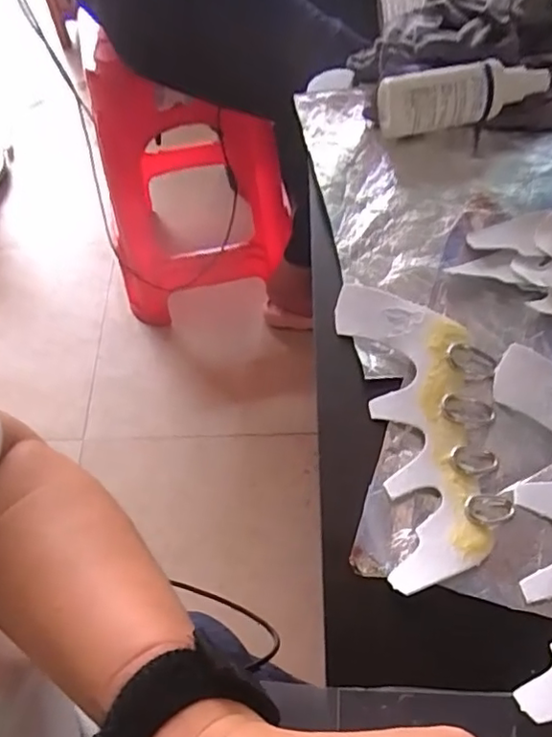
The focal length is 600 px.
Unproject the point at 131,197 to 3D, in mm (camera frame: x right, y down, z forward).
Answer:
(-285, -311, 1354)

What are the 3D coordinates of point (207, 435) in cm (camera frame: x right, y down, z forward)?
(-14.1, 15.5, 127.6)

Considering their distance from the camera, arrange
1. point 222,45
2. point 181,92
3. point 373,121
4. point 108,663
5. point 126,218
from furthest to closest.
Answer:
point 126,218 > point 181,92 > point 222,45 > point 373,121 > point 108,663

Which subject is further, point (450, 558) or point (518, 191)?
point (518, 191)

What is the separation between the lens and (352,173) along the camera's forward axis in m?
0.517

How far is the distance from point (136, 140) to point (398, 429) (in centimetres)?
110.9

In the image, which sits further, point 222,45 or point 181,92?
point 181,92

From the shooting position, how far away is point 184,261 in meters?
1.394

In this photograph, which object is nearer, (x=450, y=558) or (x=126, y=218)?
(x=450, y=558)

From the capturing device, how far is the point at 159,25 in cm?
105.4

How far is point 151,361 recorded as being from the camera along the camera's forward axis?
1370 millimetres

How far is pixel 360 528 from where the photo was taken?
314 millimetres

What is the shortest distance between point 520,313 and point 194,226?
1.417m

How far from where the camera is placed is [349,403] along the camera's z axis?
0.380 metres

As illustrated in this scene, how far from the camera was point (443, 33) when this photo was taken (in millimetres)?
569

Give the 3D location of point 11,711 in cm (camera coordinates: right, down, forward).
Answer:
(-10.4, 13.4, 21.2)

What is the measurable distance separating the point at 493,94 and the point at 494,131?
0.029 metres

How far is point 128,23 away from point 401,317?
0.885 meters

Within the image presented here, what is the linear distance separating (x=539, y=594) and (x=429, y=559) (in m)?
0.058

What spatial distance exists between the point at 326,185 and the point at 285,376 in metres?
0.843

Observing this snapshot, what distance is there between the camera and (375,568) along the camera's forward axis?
0.301 metres

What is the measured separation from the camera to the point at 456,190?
502 mm

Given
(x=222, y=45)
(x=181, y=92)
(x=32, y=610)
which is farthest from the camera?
(x=181, y=92)
